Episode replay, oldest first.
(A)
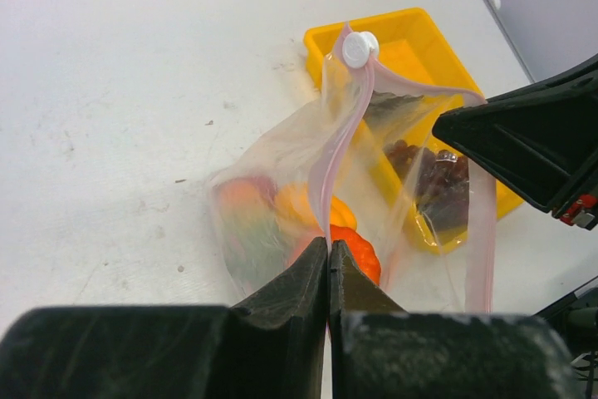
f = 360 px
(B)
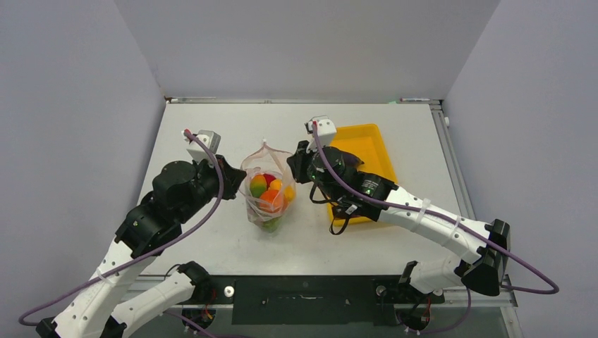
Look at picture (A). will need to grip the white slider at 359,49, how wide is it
1.6 centimeters.
